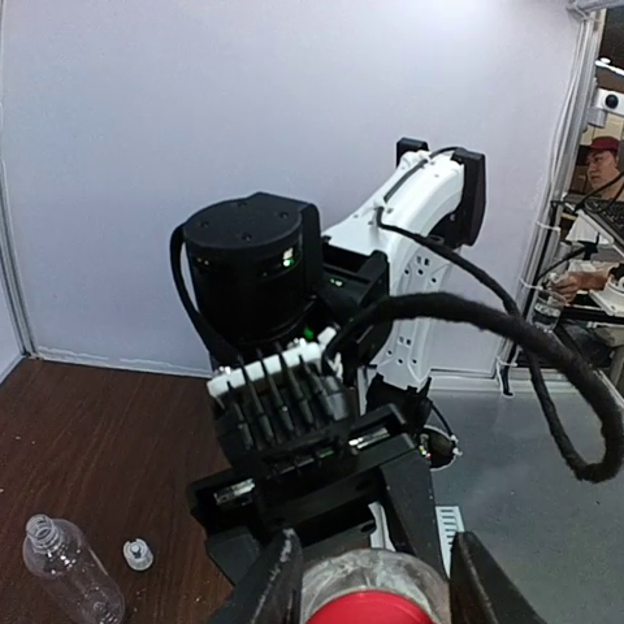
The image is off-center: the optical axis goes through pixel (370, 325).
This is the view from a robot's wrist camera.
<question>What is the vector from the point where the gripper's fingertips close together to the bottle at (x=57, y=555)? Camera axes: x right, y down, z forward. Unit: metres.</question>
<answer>(-0.276, 0.150, 0.186)</answer>
